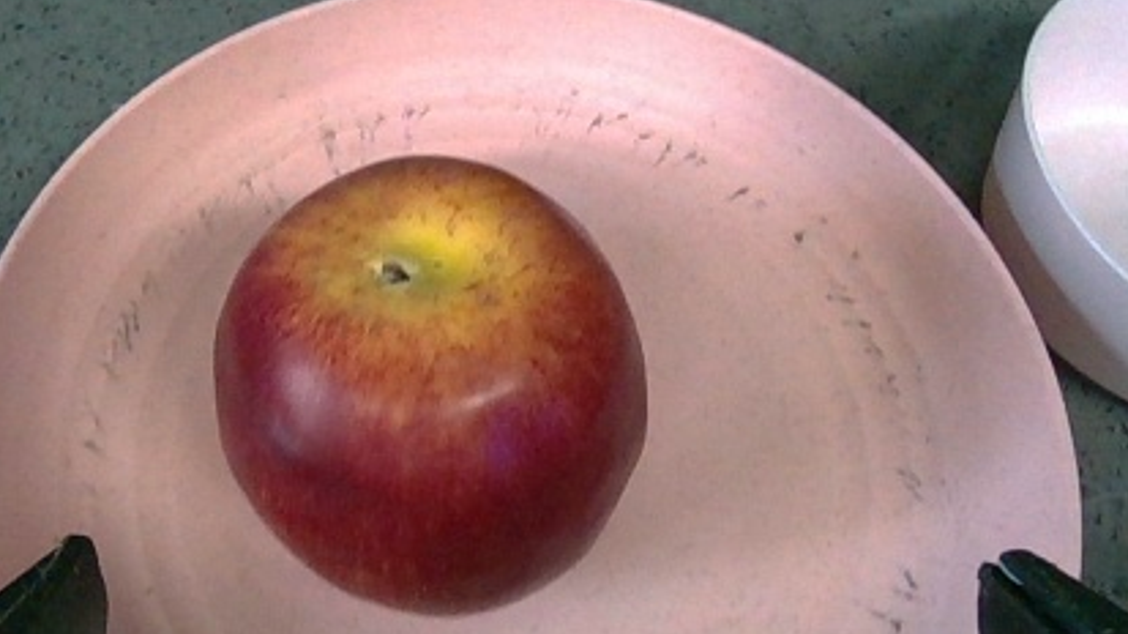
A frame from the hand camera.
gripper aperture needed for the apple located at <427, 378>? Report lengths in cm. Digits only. 7.3
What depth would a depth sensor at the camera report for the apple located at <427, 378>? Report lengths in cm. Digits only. 16.6
